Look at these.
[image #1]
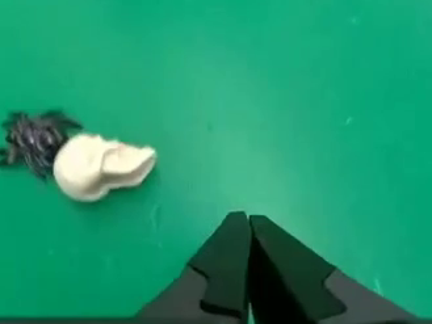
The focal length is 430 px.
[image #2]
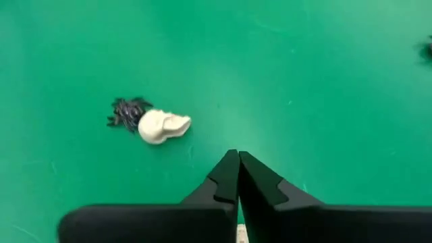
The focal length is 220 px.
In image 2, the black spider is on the left.
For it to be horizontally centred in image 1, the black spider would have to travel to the right.
